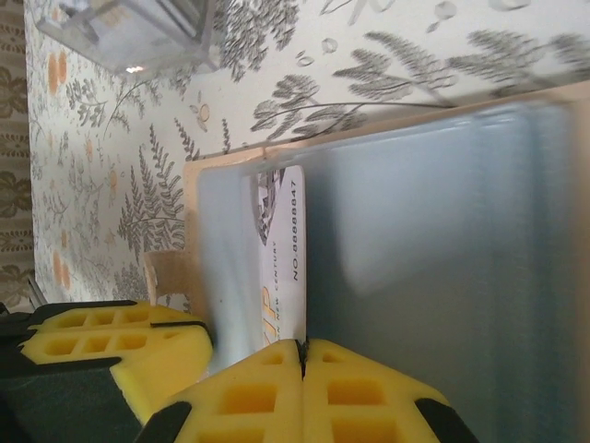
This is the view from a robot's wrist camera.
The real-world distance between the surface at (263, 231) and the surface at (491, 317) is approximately 6.6 centimeters.
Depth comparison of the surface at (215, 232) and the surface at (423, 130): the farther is the surface at (215, 232).
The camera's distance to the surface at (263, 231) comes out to 11.3 centimeters.
